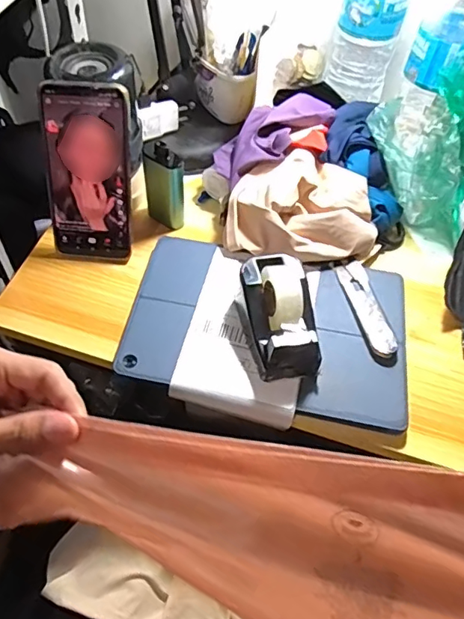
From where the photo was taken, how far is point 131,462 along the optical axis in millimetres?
241

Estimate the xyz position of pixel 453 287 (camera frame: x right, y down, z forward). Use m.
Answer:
(0.200, -0.021, 0.483)

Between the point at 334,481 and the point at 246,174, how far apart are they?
355mm

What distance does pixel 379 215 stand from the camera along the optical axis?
0.501 m

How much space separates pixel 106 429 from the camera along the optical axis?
0.809 ft

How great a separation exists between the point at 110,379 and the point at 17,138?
1.267 feet

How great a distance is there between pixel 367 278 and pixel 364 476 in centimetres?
30.1

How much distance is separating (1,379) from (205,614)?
0.314 metres

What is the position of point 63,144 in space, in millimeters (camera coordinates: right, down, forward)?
(-149, -146, 435)

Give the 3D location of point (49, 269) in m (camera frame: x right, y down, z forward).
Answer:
(-0.181, -0.040, 0.489)

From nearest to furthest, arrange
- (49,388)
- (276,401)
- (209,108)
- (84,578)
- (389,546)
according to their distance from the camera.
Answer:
1. (389,546)
2. (49,388)
3. (276,401)
4. (84,578)
5. (209,108)

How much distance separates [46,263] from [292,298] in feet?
0.819

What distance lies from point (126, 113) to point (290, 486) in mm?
338

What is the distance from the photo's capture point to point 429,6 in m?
0.505

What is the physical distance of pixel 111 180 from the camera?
45.5cm

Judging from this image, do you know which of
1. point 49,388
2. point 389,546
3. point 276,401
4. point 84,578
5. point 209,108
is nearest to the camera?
point 389,546

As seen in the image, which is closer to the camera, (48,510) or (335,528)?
(335,528)

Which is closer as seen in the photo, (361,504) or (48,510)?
(361,504)

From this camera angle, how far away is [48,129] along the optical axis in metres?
0.423

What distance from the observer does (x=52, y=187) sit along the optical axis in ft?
1.508

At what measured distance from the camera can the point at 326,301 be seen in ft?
1.551

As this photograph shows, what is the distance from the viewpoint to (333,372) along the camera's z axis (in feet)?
1.431

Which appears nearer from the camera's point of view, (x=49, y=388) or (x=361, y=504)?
(x=361, y=504)
